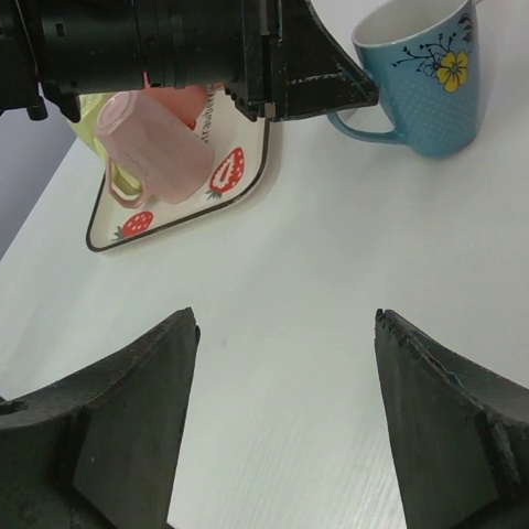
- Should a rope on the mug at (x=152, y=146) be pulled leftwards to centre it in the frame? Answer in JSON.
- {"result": "no"}
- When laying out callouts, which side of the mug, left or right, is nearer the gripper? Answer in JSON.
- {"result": "right"}
